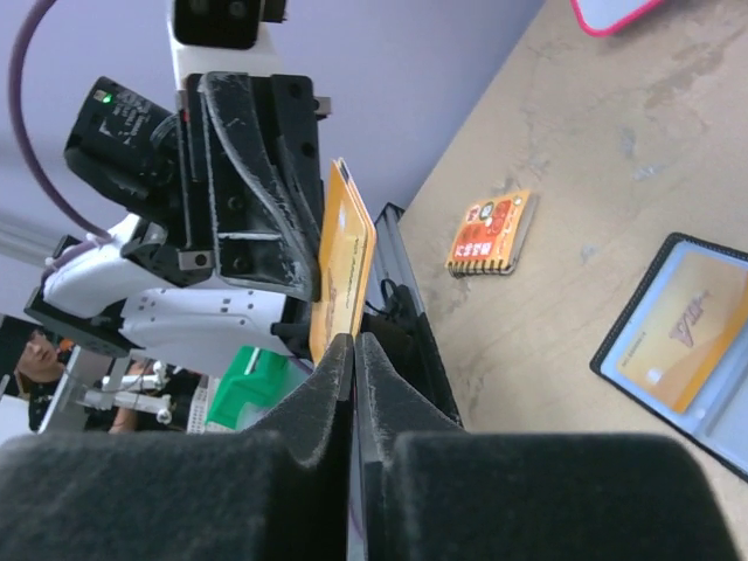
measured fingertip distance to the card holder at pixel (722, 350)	22.9 centimetres
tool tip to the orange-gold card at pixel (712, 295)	24.1 centimetres
